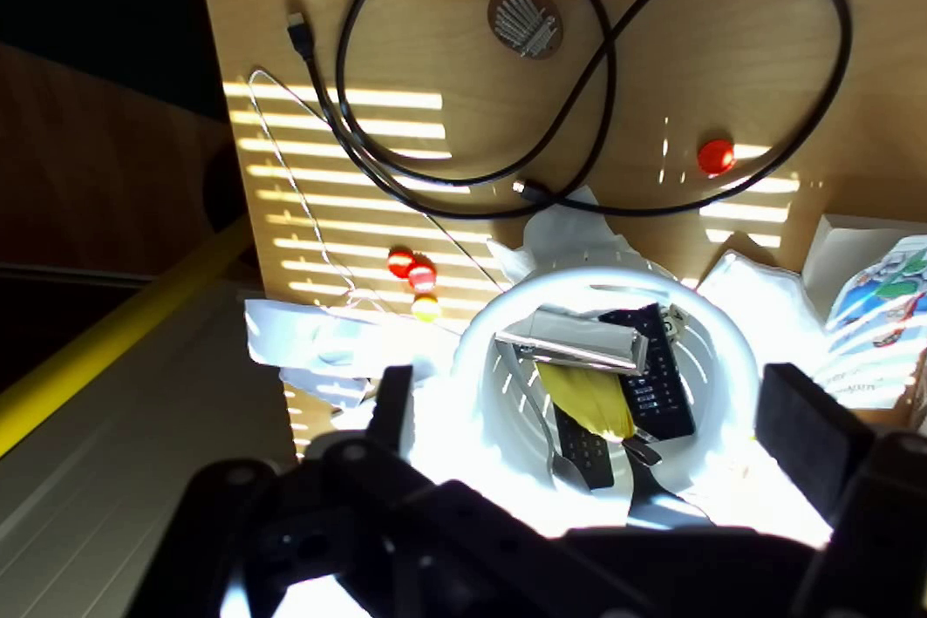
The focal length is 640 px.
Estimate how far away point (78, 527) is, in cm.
107.1
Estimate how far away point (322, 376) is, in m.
0.800
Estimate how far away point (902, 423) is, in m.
0.693
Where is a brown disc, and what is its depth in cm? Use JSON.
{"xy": [526, 24], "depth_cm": 54.7}
